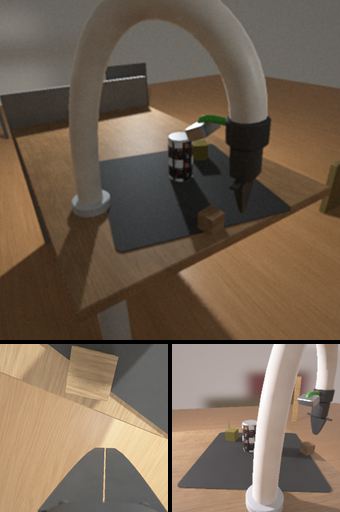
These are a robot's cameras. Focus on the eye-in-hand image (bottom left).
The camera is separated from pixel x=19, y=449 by 102 centimeters.
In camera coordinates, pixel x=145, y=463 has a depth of 100 centimeters.
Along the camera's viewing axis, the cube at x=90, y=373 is 15 centimeters out.
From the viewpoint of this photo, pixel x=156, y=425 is 21 centimeters away.
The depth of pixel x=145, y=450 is 97 centimeters.
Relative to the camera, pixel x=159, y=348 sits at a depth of 18 centimeters.
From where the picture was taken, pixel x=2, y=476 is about 110 centimeters away.
